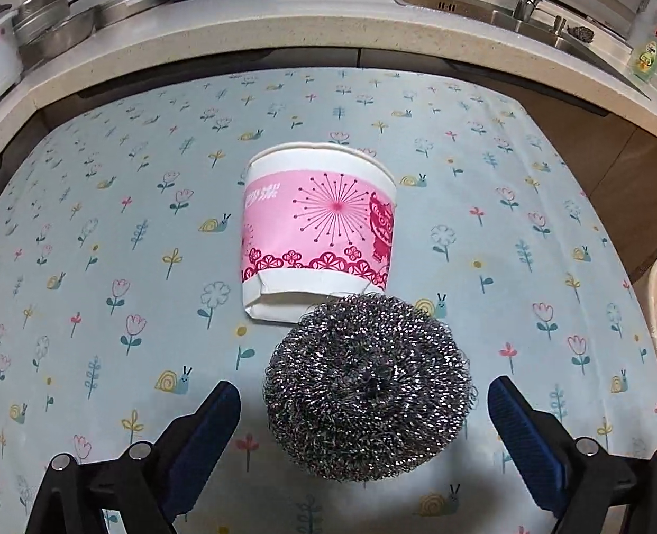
1. which one closer to camera, the pink-and-white paper cup at (315, 232) or the round steel-wool scourer at (368, 390)? Reply in plain English.
Between the pink-and-white paper cup at (315, 232) and the round steel-wool scourer at (368, 390), the one closer to the camera is the round steel-wool scourer.
2. Please tell me whether point (147, 301) or point (507, 528) is farther from the camera. Reply in plain English.
Of point (147, 301) and point (507, 528), the more distant from the viewpoint is point (147, 301).
3. Point (211, 284) or point (272, 64), farther from camera? Reply in plain English.
Between point (211, 284) and point (272, 64), the greater distance from the camera belongs to point (272, 64).
4. Say the depth of point (514, 123). Answer in inches. Reply in plain English.
In this image, the depth of point (514, 123) is roughly 11.1 in.
5. what depth is point (153, 467) at
Answer in inches. Reply in plain English.
Point (153, 467) has a depth from the camera of 2.5 in.
6. Tell me the distance between the camera and point (448, 309). Answer in inches. Reply in plain English.
In this image, the depth of point (448, 309) is roughly 6.3 in.
